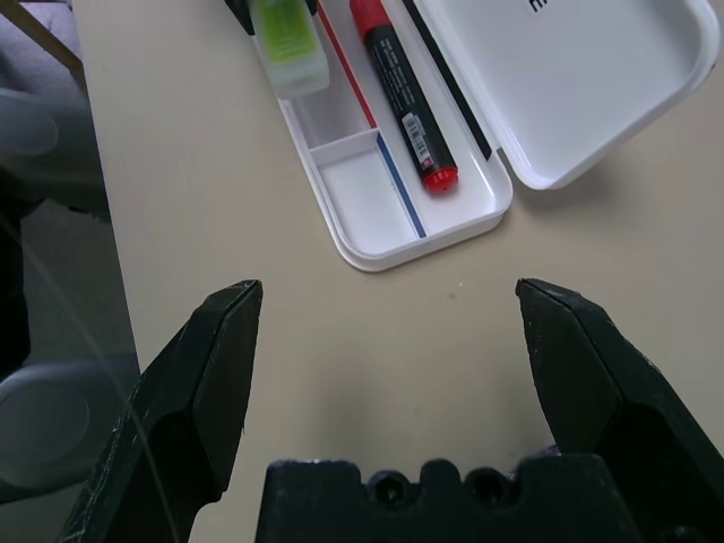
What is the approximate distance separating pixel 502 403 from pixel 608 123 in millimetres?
122

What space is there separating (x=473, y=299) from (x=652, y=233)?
9.8 centimetres

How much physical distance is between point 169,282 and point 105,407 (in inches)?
7.47

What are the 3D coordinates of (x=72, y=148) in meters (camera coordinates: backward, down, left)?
(-0.381, -0.106, 0.245)

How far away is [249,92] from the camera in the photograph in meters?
0.237

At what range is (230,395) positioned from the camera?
0.096m

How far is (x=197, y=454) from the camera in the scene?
3.21 inches

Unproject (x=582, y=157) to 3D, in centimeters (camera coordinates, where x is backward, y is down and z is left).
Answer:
(-18.3, -4.7, -9.3)

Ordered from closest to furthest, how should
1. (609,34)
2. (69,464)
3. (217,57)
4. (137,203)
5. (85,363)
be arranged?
(609,34) < (137,203) < (217,57) < (69,464) < (85,363)

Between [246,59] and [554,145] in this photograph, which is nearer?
[554,145]

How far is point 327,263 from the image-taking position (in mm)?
212

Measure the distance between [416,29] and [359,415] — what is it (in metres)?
0.201

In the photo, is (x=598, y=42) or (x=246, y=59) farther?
(x=246, y=59)

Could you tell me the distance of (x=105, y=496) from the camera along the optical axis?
2.53 inches

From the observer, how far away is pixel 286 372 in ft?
0.645

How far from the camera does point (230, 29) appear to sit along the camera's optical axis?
0.247 m

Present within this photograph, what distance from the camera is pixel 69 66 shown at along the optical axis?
121.8 centimetres

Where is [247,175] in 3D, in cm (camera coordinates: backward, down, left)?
(-22.3, -4.8, 5.5)

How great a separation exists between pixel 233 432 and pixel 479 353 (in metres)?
0.132

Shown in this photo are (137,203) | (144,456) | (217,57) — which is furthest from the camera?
(217,57)

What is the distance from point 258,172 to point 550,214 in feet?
0.484

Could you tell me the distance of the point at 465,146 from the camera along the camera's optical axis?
22.3 cm

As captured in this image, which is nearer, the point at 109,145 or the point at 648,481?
the point at 648,481
